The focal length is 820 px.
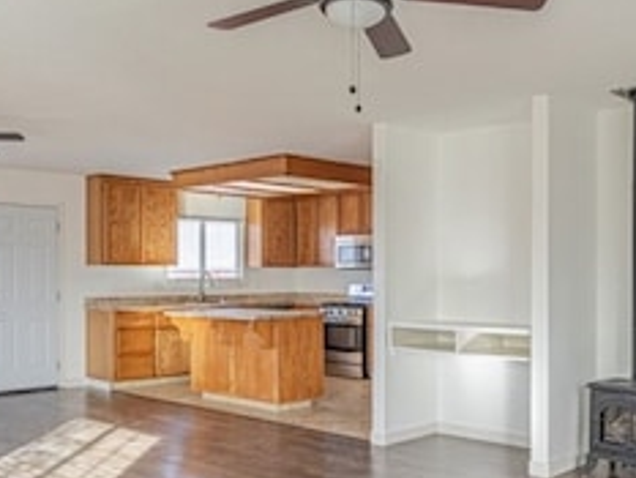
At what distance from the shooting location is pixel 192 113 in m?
5.93

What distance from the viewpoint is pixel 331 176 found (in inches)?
334

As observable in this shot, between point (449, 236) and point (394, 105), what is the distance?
1.50 m

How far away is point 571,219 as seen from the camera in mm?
5468

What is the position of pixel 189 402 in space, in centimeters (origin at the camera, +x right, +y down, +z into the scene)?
(-130, 169, 837)

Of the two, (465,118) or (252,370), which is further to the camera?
(252,370)

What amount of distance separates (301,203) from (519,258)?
523cm

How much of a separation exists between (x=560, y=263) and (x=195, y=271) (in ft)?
20.7

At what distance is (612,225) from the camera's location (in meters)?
5.74

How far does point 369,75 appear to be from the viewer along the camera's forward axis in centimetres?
478

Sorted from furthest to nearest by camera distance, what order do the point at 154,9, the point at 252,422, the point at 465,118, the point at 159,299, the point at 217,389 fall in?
the point at 159,299 → the point at 217,389 → the point at 252,422 → the point at 465,118 → the point at 154,9

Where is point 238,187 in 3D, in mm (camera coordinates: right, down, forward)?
(-875, -574, 9358)

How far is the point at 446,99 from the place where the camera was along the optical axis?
541cm

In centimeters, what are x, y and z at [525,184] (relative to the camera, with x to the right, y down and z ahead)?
(161, -41, 621)

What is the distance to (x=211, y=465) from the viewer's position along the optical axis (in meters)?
5.64

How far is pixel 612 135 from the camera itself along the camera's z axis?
18.9 feet

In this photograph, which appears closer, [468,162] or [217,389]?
[468,162]

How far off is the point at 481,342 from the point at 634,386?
1285 mm

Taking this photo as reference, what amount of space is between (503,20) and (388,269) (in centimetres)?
287

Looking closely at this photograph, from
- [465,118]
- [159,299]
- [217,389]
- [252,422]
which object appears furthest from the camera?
[159,299]

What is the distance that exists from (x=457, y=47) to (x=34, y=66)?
234 cm

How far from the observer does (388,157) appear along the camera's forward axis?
632cm

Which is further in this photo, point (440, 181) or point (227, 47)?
point (440, 181)
